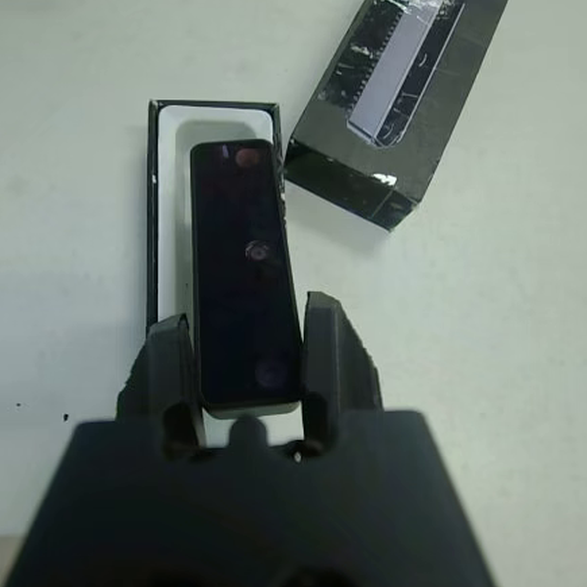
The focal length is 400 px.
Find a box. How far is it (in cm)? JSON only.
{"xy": [371, 135], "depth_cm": 15.1}
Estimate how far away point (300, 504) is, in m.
0.050
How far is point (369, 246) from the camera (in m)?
0.170
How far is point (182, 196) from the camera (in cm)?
14.5
